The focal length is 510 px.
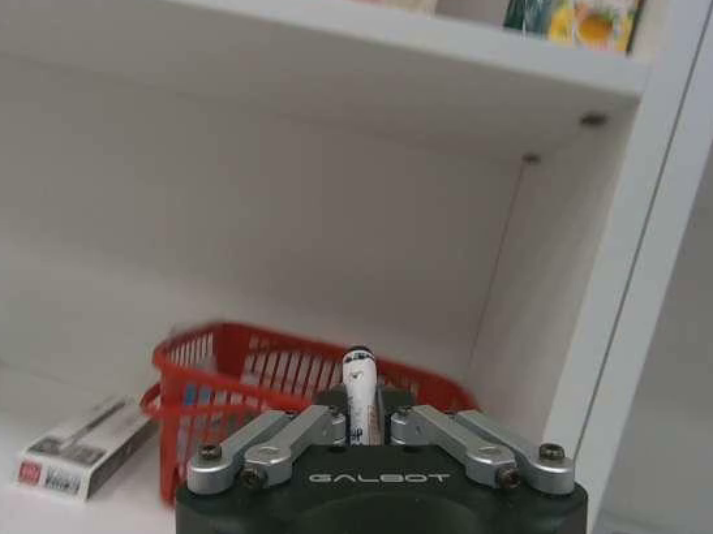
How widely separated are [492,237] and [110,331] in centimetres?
40.7

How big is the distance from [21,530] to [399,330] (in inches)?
13.46

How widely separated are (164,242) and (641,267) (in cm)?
43.1

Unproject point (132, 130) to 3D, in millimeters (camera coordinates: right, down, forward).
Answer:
(-230, -140, 517)

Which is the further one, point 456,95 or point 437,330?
point 437,330

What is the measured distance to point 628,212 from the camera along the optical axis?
10.24 inches

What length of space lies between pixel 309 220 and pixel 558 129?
0.249 m

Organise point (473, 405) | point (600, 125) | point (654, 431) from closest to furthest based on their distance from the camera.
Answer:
point (600, 125)
point (473, 405)
point (654, 431)

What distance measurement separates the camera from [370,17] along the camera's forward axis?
26.3 centimetres

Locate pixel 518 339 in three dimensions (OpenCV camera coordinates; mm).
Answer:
(115, 52, 365)

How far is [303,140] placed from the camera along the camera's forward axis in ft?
1.655

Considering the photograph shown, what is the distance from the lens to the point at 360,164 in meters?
0.502

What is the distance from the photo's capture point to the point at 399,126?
17.34 inches

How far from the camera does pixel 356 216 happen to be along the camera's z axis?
50.6 cm

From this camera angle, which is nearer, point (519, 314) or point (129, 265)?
point (519, 314)

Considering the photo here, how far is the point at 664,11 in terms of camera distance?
10.20 inches

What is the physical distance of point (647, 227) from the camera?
26.0 cm

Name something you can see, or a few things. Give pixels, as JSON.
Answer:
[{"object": "red basket", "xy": [232, 373]}, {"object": "upright pen", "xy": [359, 390]}]
